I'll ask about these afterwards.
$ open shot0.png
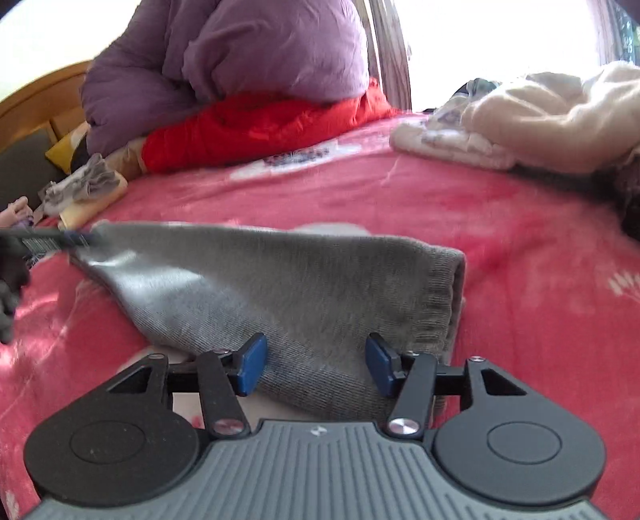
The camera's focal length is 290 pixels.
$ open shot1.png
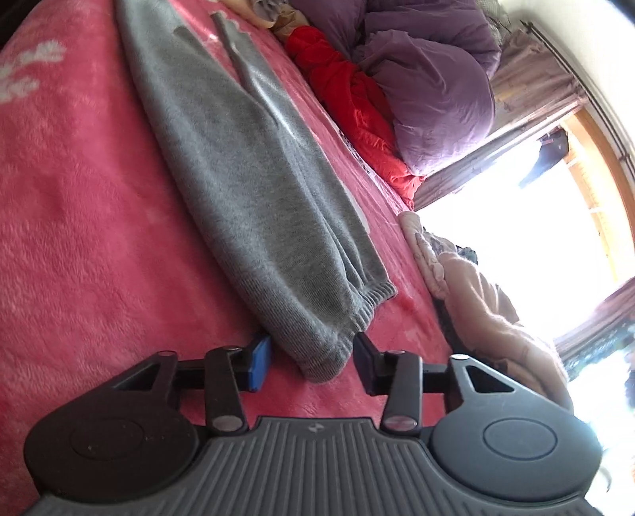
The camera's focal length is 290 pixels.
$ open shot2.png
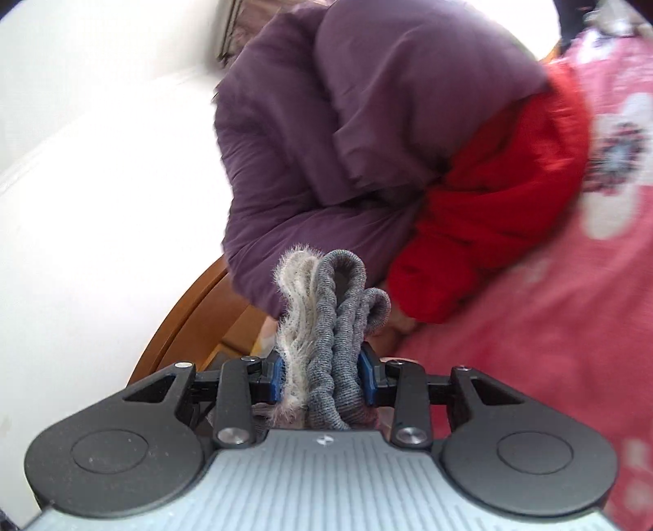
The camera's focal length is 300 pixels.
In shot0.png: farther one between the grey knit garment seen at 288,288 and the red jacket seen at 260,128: the red jacket
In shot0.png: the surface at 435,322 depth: 5.4 in
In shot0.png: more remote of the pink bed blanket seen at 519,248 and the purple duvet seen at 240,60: the purple duvet
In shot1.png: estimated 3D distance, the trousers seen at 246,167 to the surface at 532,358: 18.4 in
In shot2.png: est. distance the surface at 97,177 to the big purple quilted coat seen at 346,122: 59.6 in
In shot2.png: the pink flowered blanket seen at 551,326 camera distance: 8.5 in
